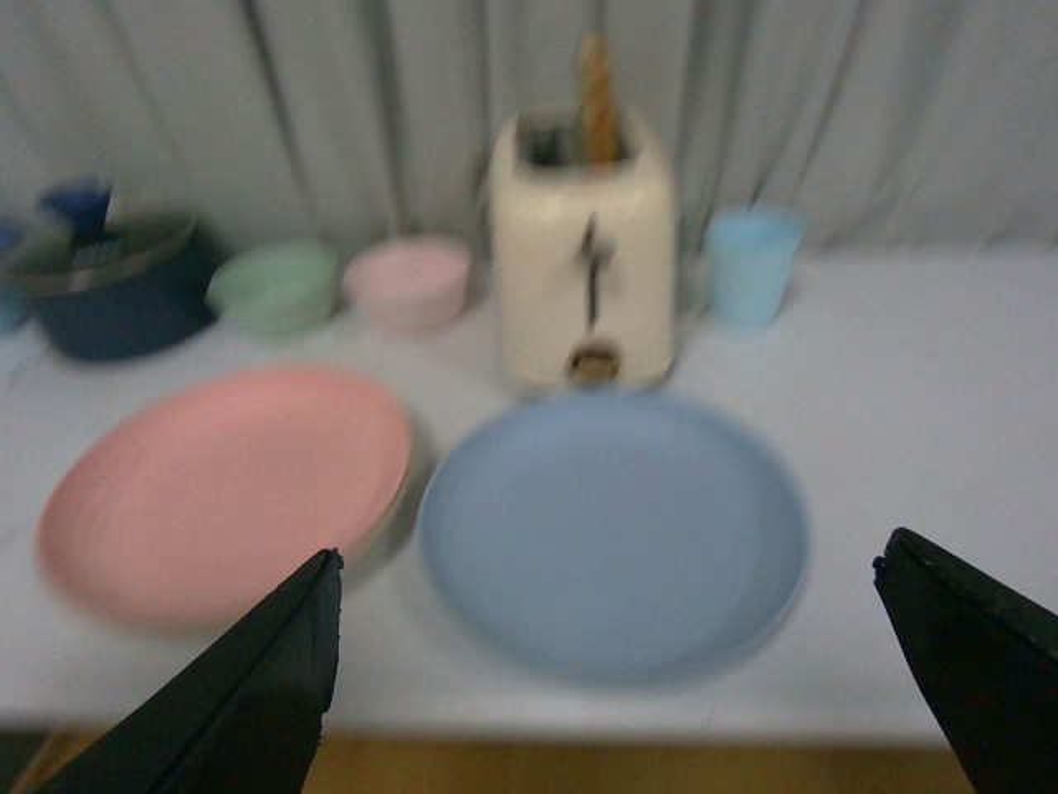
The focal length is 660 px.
How wide is the blue plate at 615,533, so I know how far to open the claw?
21.6 centimeters

